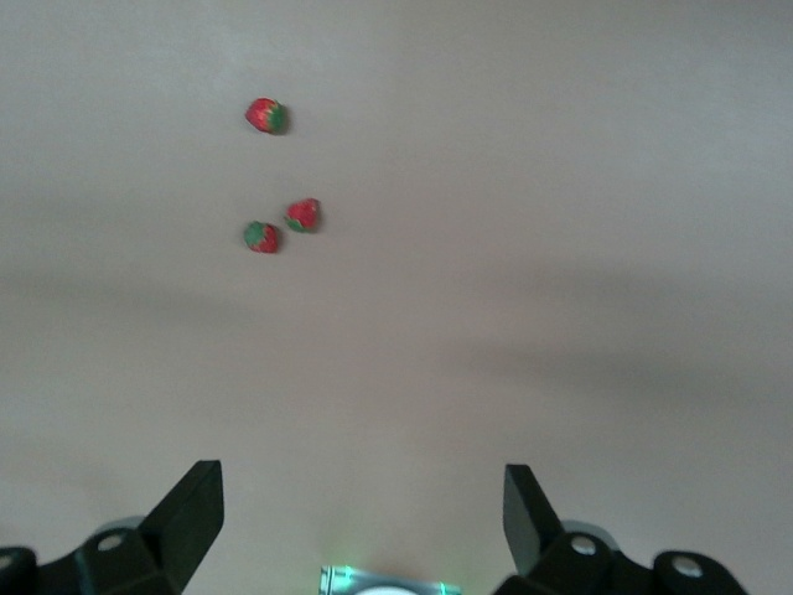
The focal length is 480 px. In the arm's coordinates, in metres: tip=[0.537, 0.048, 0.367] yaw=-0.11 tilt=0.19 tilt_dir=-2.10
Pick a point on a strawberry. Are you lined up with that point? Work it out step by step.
Strawberry: at (265, 114)
Where the gripper would land: (412, 257)
Offset right in the picture ≈ -0.137 m
Offset up in the picture ≈ 0.145 m
Picture right, in the arm's axes = (cos(yaw), sin(yaw)) = (cos(-0.11), sin(-0.11)) = (0.994, -0.110)
Picture up, in the arm's axes = (-sin(yaw), cos(yaw)) = (0.110, 0.994)
Move = offset right × picture right + offset up × picture up = -0.137 × (0.994, -0.110) + 0.145 × (0.110, 0.994) = (-0.120, 0.159) m
New position = tip + move = (0.537, 0.048) + (-0.120, 0.159) = (0.417, 0.207) m
Length of the move = √((-0.120)² + 0.159²) = 0.199 m
Lined up (within 0.02 m)? 0.199 ≥ 0.02, so no
